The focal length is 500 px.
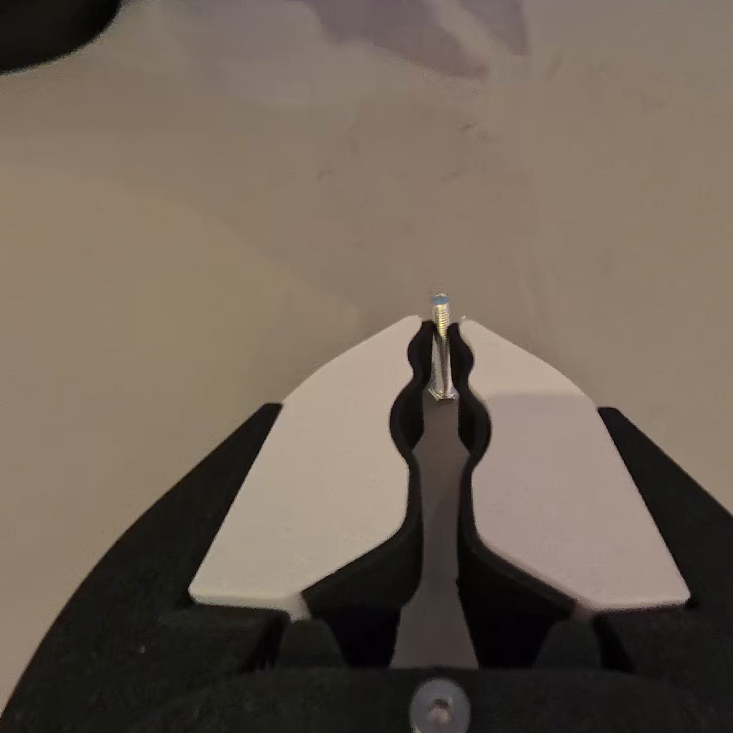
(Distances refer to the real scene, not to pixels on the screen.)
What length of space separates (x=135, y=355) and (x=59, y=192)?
10.2cm

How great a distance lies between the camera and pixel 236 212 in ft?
0.748

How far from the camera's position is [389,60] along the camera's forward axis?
248 millimetres

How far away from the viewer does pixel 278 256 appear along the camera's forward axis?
0.213 metres

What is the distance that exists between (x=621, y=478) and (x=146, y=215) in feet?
0.744

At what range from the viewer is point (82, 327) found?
0.219 meters

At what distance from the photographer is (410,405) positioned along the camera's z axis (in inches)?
4.02

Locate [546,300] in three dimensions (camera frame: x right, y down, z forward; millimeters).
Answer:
(68, -25, 178)

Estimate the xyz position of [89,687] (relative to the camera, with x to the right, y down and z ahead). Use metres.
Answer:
(-0.028, 0.034, 0.059)

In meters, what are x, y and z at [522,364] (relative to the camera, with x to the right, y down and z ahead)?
(0.034, -0.001, 0.102)

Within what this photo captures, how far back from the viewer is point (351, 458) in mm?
84

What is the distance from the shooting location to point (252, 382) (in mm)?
192

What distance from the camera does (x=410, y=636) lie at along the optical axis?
0.480 ft

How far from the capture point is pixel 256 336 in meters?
0.200
